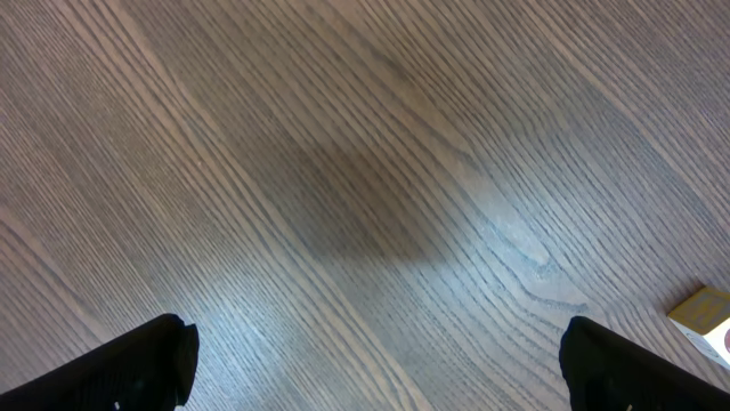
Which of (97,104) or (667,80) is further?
(97,104)

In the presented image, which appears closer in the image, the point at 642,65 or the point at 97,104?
the point at 642,65

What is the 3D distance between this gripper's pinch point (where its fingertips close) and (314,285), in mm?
165

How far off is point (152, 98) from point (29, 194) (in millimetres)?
122

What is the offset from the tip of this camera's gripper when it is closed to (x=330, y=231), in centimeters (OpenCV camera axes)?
(-2.4, -1.7, 15.5)

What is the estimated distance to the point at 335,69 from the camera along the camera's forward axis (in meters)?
0.242

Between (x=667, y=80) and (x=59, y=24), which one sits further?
(x=59, y=24)

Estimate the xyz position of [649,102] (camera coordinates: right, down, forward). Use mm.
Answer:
(172, -64, 223)

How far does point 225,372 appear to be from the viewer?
267 mm

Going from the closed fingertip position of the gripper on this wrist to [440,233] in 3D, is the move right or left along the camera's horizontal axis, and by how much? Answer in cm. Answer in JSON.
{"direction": "right", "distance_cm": 4.9}

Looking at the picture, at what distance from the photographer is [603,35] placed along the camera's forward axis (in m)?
0.223

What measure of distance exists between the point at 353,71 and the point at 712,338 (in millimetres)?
257

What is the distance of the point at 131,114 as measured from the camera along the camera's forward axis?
259 mm

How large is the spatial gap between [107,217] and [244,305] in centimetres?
12.0

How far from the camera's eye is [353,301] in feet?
0.830

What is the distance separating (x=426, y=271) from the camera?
24.6 cm

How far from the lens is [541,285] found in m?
0.239

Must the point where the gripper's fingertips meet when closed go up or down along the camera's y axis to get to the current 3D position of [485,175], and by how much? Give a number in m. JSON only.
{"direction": "up", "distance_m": 0.054}

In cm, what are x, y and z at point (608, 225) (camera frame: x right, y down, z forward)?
(15.2, 1.2, 23.1)

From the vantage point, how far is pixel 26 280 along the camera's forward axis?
279mm

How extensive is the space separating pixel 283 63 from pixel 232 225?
0.379ft

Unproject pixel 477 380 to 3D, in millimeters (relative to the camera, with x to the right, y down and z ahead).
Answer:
(74, 117, 248)

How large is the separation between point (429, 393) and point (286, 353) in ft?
0.337

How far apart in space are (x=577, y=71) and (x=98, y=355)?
0.264 meters

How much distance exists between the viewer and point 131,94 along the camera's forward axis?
0.258m
